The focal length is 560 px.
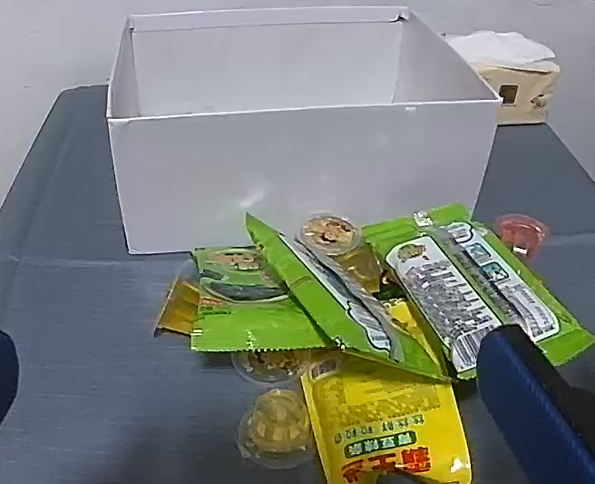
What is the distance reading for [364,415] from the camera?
0.298 metres

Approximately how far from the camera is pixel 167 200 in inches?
15.22

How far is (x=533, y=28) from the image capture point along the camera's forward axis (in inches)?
26.77

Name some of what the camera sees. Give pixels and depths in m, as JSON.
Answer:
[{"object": "yellow pouch", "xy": [386, 433], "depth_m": 0.284}, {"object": "white box", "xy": [305, 164], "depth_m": 0.388}]

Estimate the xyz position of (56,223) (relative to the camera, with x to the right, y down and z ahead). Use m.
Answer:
(-0.199, -0.011, 0.434)

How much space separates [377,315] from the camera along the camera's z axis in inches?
11.41

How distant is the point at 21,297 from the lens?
0.372 meters

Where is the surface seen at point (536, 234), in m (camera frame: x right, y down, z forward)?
(0.190, -0.001, 0.416)

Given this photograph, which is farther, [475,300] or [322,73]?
[322,73]

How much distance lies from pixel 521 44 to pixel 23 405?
0.564 meters

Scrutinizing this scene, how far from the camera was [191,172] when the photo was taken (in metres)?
0.374

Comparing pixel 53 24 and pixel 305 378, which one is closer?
pixel 305 378

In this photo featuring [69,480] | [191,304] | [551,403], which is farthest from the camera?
[191,304]

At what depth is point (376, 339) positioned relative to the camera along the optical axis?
26.8 cm

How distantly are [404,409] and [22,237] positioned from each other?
32.2cm

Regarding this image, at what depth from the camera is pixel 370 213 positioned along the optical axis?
432 millimetres

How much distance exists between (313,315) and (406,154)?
0.563ft

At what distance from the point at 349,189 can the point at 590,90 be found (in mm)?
579
